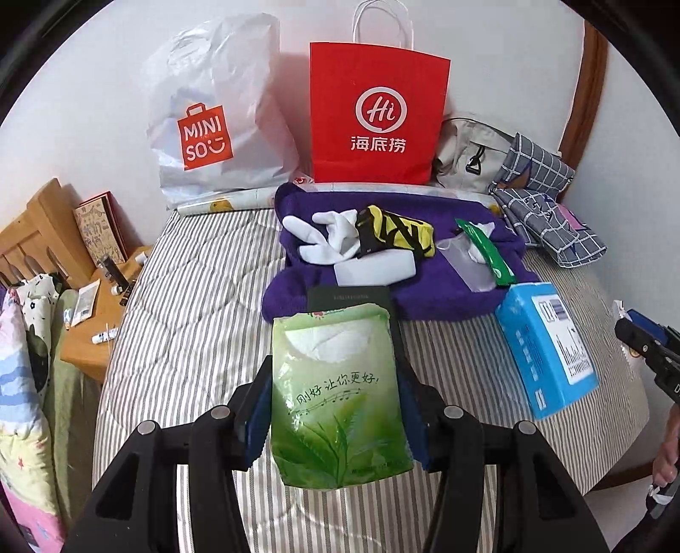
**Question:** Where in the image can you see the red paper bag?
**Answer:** (x=378, y=114)

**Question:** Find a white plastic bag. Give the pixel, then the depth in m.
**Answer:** (x=221, y=111), 0.28 m

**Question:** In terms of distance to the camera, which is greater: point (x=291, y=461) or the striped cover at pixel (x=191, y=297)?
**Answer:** striped cover at pixel (x=191, y=297)

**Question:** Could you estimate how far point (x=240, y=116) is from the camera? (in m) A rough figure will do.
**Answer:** 0.29

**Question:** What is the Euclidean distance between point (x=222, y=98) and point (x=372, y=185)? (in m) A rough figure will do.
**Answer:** 0.28

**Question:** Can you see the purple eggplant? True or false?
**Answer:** false

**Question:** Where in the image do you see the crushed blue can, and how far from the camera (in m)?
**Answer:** no crushed blue can visible

